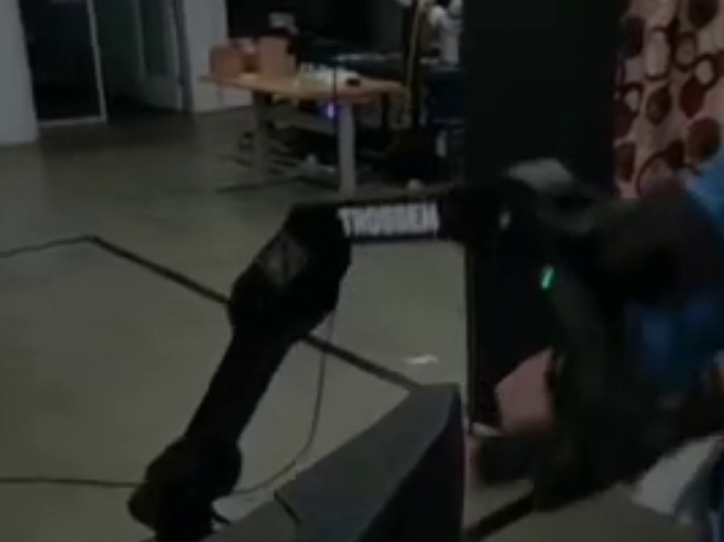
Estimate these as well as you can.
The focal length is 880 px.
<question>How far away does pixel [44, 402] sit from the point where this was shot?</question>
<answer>11 feet</answer>
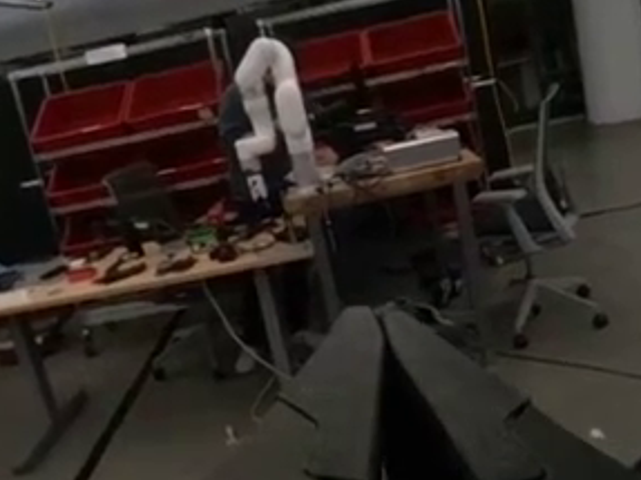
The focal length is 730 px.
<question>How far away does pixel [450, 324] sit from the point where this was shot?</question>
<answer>11 feet</answer>
